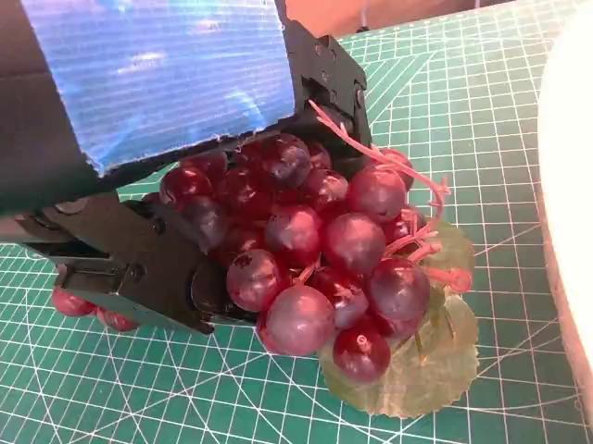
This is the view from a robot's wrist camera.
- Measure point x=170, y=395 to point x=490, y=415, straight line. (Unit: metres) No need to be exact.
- 0.11 metres.
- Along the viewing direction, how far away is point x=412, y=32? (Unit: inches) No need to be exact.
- 9 inches.
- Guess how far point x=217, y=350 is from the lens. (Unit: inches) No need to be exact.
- 6 inches.
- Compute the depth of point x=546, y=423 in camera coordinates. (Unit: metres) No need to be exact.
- 0.10 metres.
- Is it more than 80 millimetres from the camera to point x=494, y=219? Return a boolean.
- True
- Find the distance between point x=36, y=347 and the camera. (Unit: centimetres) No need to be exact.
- 17 centimetres.
